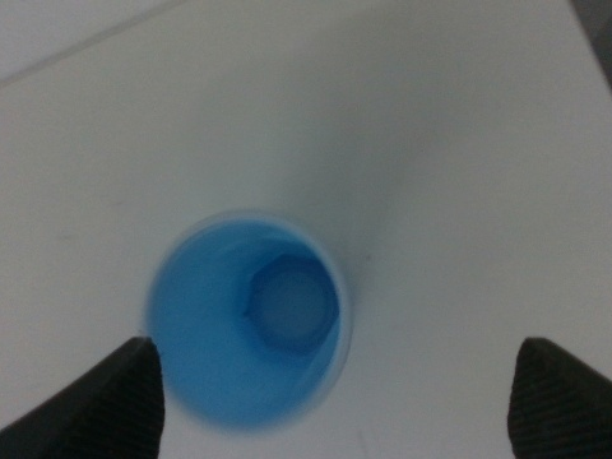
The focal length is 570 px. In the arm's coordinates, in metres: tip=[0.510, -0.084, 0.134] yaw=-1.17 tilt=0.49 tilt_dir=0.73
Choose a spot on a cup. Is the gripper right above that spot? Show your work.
Cup: at (247, 320)
Going straight down, the gripper lands at: (371, 342)
Offset right in the image ≈ -0.054 m
Offset up in the image ≈ 0.009 m
Image right, in the arm's axes = (cos(yaw), sin(yaw)) = (cos(-1.17), sin(-1.17)) = (0.390, -0.921)
Image up, in the arm's axes = (-sin(yaw), cos(yaw)) = (0.921, 0.390)
Move = offset right × image right + offset up × image up = -0.054 × (0.390, -0.921) + 0.009 × (0.921, 0.390) = (-0.013, 0.053) m
Goal = tip + move = (0.510, -0.084) + (-0.013, 0.053) = (0.497, -0.031) m
Length of the move = √((-0.013)² + 0.053²) = 0.055 m
Lined up (within 0.02 m)? 0.055 ≥ 0.02, so no
